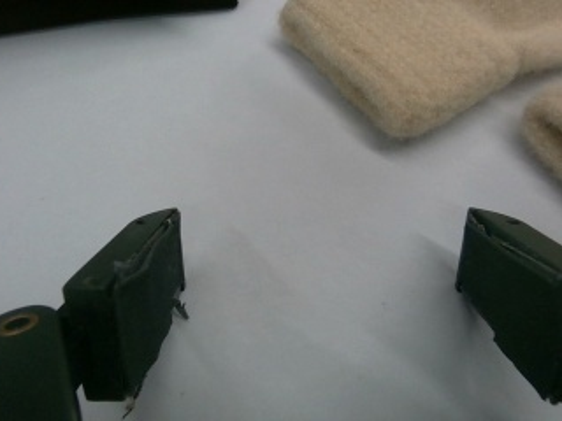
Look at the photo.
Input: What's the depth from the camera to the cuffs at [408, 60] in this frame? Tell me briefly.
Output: 4.7 in from the camera.
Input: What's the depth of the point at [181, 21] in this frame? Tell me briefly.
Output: 6.3 in from the camera.
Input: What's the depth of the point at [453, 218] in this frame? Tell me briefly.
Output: 4.5 in from the camera.
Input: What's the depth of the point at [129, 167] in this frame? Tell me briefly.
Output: 4.9 in from the camera.
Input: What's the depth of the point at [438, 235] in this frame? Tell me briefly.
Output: 4.4 in from the camera.
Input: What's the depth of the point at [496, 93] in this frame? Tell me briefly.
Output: 5.5 in from the camera.
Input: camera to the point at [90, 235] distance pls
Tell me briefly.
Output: Roughly 4.5 in from the viewpoint.
